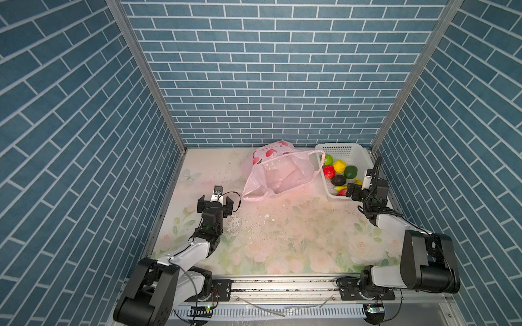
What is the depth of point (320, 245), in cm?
86.7
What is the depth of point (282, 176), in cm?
109.9
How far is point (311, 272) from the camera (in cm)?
80.4
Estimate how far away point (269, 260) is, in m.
0.826
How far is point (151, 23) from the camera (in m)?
0.772
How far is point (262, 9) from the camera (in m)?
0.732
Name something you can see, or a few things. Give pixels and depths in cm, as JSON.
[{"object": "pink plastic bag", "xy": [277, 168], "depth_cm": 113.3}, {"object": "red apple", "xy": [329, 171], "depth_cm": 103.8}, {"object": "dark green lime", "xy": [350, 172], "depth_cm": 106.8}, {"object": "white perforated plastic basket", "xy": [353, 154], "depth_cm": 116.1}, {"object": "dark avocado", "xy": [338, 180], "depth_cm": 102.0}, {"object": "yellow banana", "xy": [336, 188], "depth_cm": 101.7}]
